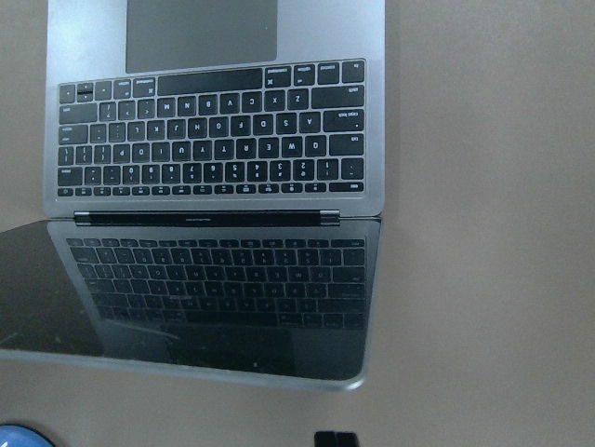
Q1. What distance separates pixel [515, 384] from the camera?
A. 0.14 m B. 0.31 m
A1. B

Q2. I'm trying to figure out if pixel [226, 364] or pixel [259, 256] is closer to the camera. Which?
A. pixel [259, 256] B. pixel [226, 364]
A2. B

Q3. How far off is pixel [580, 377] from whoever took this picture?
A. 0.30 m B. 0.58 m C. 1.12 m D. 0.15 m
A3. A

Q4. How much distance separates the camera from pixel [193, 74]?
A. 0.21 m B. 0.12 m C. 0.36 m
A4. C

Q5. If I'm looking through this camera, how far away is pixel [106, 37]?
A. 0.20 m B. 0.74 m C. 0.38 m
A5. C

Q6. What distance is pixel [268, 383] from the camera at?
A. 0.22 m B. 0.13 m
A6. B

Q7. How far is pixel [193, 74] away from pixel [515, 384]?
A. 0.34 m B. 0.09 m C. 0.17 m D. 0.68 m
A7. A

Q8. How far off is pixel [580, 377] from pixel [226, 364]?
A. 0.72 m B. 0.45 m C. 0.28 m
A8. C

